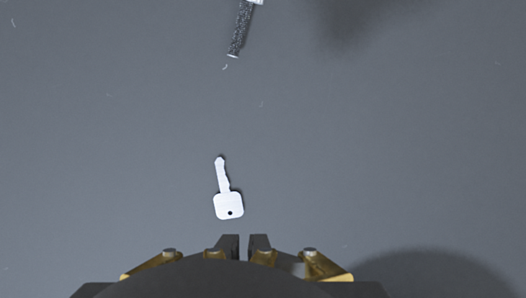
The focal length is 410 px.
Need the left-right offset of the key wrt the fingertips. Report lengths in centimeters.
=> Left 2.0 cm
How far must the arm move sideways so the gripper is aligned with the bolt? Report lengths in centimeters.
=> Left 0.7 cm
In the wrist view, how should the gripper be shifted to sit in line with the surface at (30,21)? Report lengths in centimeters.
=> Left 14.5 cm; up 11.6 cm
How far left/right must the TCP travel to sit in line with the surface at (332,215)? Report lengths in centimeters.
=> Right 5.7 cm
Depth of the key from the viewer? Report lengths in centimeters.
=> 28.9 cm
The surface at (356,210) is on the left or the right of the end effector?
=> Right
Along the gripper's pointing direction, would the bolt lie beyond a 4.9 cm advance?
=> Yes
